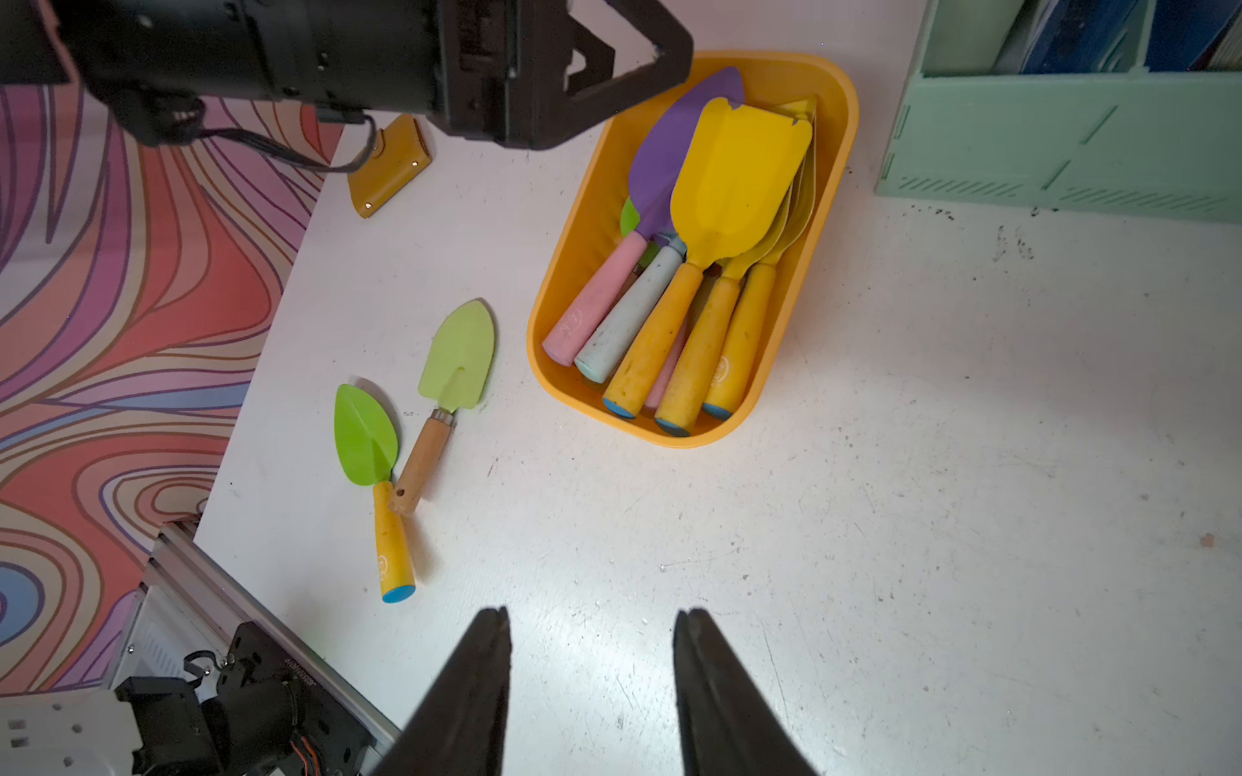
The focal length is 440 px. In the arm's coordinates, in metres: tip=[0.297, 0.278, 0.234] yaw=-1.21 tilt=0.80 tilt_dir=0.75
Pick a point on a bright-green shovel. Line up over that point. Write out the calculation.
Bright-green shovel: at (366, 437)
Going straight down, the gripper lands at: (724, 553)
Error right in the picture ≈ -0.340 m
Error up in the picture ≈ 0.092 m
Picture right, in the arm's axes = (cos(yaw), sin(yaw)) = (cos(-1.21), sin(-1.21)) = (0.353, -0.936)
Picture up, in the arm's axes = (-sin(yaw), cos(yaw)) = (0.936, 0.353)
Move = error right × picture right + error up × picture up = -0.340 × (0.353, -0.936) + 0.092 × (0.936, 0.353) = (-0.034, 0.351) m
New position = tip + move = (0.297, 0.278) + (-0.034, 0.351) = (0.263, 0.629) m
Distance to move = √((-0.034)² + 0.351²) = 0.353 m
Lined up before moving (within 0.02 m)? 0.353 ≥ 0.02, so no
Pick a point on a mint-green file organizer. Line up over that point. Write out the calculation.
Mint-green file organizer: at (1061, 134)
Going straight down, the gripper lands at: (724, 553)
Error right in the picture ≈ 0.188 m
Error up in the picture ≈ 0.198 m
Picture right, in the arm's axes = (cos(yaw), sin(yaw)) = (cos(-1.21), sin(-1.21)) = (0.353, -0.936)
Picture up, in the arm's axes = (-sin(yaw), cos(yaw)) = (0.936, 0.353)
Move = error right × picture right + error up × picture up = 0.188 × (0.353, -0.936) + 0.198 × (0.936, 0.353) = (0.252, -0.106) m
New position = tip + move = (0.297, 0.278) + (0.252, -0.106) = (0.549, 0.172) m
Distance to move = √(0.252² + (-0.106)²) = 0.273 m
Lined up before moving (within 0.02 m)? 0.273 ≥ 0.02, so no
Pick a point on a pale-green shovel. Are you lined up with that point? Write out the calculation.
Pale-green shovel: at (460, 356)
Going straight down, the gripper lands at: (724, 553)
Error right in the picture ≈ -0.232 m
Error up in the picture ≈ 0.158 m
Picture right, in the arm's axes = (cos(yaw), sin(yaw)) = (cos(-1.21), sin(-1.21)) = (0.353, -0.936)
Picture up, in the arm's axes = (-sin(yaw), cos(yaw)) = (0.936, 0.353)
Move = error right × picture right + error up × picture up = -0.232 × (0.353, -0.936) + 0.158 × (0.936, 0.353) = (0.066, 0.273) m
New position = tip + move = (0.297, 0.278) + (0.066, 0.273) = (0.363, 0.551) m
Distance to move = √(0.066² + 0.273²) = 0.281 m
Lined up (within 0.02 m)? 0.281 ≥ 0.02, so no
